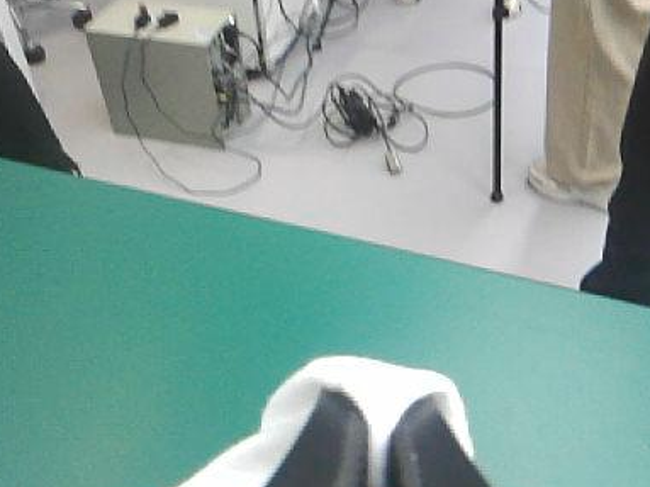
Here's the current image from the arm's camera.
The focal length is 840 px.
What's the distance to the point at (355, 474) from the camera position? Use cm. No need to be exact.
Depth: 9cm.
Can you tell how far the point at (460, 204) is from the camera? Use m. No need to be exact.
Around 2.05m.
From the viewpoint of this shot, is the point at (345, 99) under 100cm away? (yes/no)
No
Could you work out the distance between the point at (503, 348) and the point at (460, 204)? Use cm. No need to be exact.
Somewhere around 141cm.
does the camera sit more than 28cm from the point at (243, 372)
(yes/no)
Yes
